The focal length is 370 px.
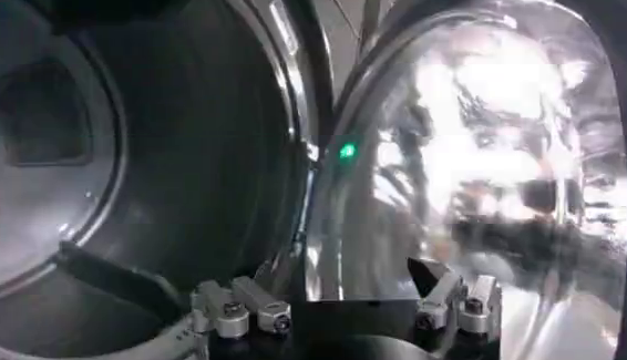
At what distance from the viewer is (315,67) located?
562mm

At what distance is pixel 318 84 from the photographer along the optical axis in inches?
22.74

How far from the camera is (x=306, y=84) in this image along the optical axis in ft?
1.841

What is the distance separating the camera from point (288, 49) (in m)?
0.516

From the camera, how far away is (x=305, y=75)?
55.5 cm

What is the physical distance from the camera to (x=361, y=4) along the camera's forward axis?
67.4 cm
